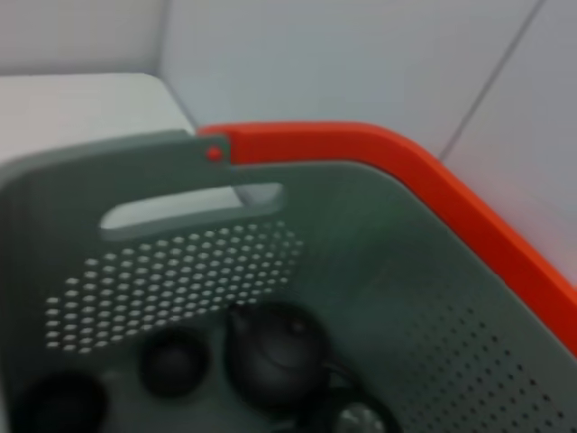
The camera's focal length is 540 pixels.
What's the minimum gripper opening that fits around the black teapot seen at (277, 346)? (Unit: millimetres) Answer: about 70 millimetres
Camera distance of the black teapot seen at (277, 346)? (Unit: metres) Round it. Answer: about 0.37 metres
